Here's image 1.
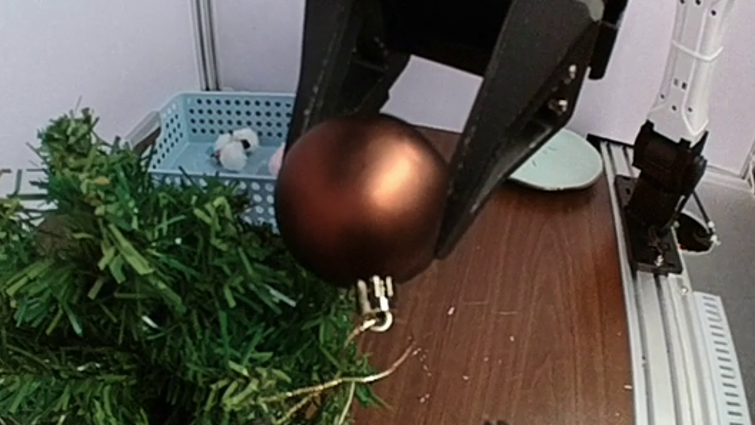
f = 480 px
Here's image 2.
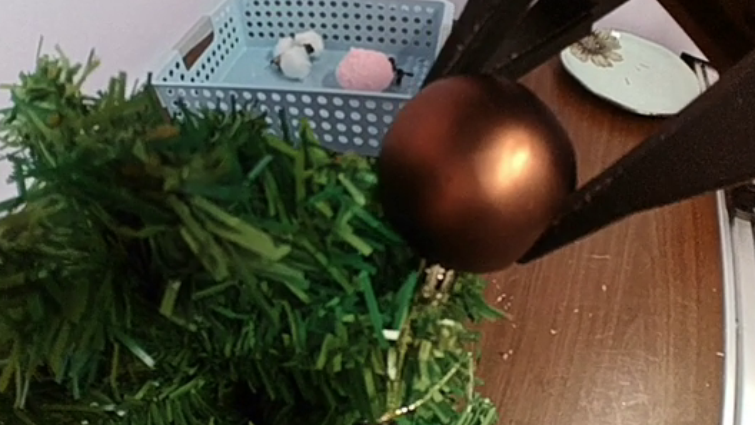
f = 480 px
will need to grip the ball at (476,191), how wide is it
About 41 mm

